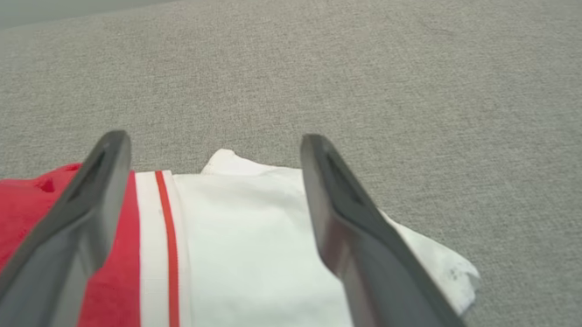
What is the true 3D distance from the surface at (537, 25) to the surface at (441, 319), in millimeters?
322 mm

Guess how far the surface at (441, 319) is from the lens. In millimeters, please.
73 mm

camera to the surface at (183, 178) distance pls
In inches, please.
8.0 in

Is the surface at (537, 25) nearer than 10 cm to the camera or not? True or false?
false

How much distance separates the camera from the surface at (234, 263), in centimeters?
17.5 cm

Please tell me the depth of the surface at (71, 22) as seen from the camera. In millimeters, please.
374 mm

